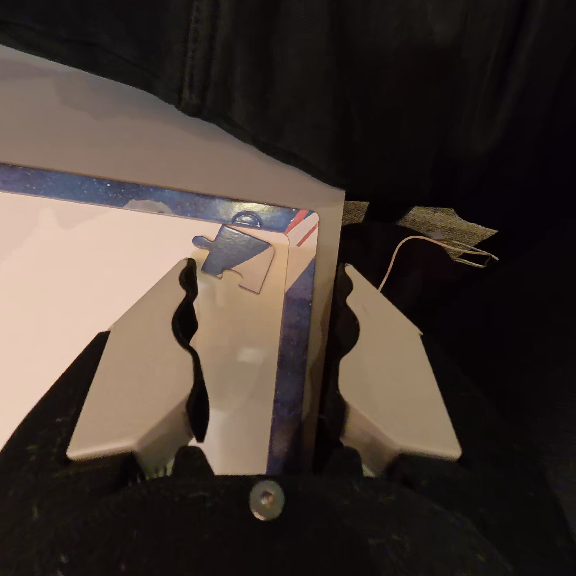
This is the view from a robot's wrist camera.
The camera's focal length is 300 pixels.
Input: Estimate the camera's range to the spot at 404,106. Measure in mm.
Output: 145 mm
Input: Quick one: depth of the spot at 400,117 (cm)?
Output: 14.8 cm
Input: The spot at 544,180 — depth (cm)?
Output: 16.8 cm
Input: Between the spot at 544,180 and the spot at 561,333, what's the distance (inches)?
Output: 3.7 in
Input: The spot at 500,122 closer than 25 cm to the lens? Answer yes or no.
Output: yes
